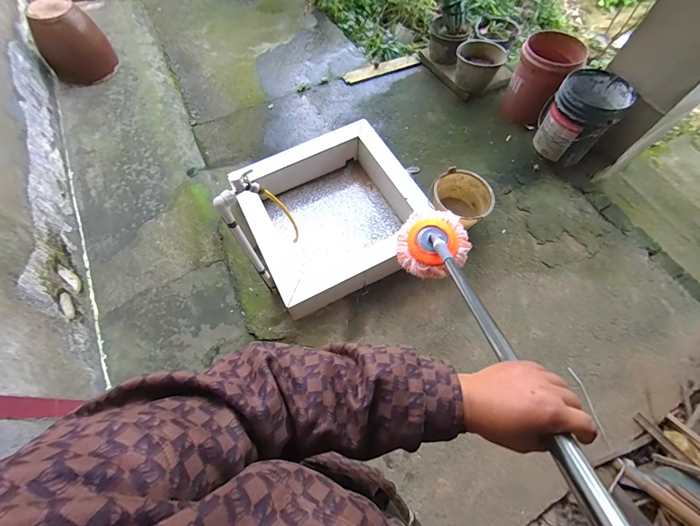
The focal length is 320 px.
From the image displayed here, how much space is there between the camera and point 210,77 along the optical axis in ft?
7.15

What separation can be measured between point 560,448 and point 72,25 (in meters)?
2.88

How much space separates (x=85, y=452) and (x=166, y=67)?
107.84 inches

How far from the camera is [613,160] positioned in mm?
1735

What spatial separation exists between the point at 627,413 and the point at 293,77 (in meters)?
2.48

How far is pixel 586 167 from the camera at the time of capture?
1.81 meters

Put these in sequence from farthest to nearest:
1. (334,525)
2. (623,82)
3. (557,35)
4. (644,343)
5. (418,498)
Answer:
1. (557,35)
2. (623,82)
3. (644,343)
4. (418,498)
5. (334,525)

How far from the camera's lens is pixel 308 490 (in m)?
0.21

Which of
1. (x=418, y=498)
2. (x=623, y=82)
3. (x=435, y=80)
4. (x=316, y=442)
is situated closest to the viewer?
(x=316, y=442)

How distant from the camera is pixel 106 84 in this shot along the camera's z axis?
2015 millimetres

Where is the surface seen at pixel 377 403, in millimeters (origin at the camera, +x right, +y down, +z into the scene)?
(25, 127, 294)

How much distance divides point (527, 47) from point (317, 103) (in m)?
1.21

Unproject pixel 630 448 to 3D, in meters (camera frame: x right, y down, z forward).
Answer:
(1.026, 0.678, 1.197)

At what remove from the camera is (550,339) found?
4.495 ft

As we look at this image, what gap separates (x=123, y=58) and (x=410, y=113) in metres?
1.97

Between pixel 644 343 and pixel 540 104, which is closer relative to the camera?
pixel 644 343

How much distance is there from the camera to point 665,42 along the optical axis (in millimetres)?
1399

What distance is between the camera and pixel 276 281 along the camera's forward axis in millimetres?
1379

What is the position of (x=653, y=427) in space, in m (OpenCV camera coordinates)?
(1.126, 0.609, 1.213)

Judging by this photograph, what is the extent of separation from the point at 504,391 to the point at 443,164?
5.525ft

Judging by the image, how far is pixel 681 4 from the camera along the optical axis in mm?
1306

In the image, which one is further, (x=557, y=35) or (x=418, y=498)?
(x=557, y=35)
